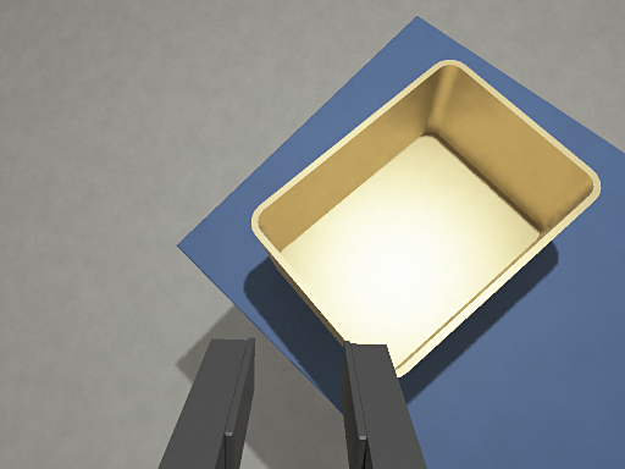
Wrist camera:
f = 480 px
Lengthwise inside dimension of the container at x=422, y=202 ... 29.7 centimetres
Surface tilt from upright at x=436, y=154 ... 90°
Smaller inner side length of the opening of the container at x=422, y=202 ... 21.5 centimetres
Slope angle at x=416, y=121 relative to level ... 90°
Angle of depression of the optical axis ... 71°
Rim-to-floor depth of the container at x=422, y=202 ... 15.2 centimetres
